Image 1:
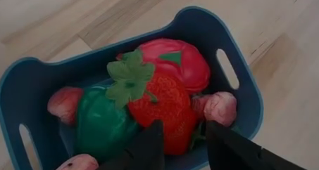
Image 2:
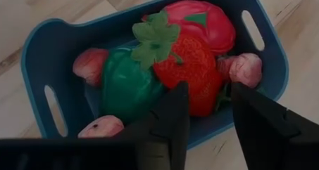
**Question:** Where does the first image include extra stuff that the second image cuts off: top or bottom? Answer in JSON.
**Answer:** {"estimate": "top"}

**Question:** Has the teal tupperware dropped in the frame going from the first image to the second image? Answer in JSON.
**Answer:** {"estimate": "no"}

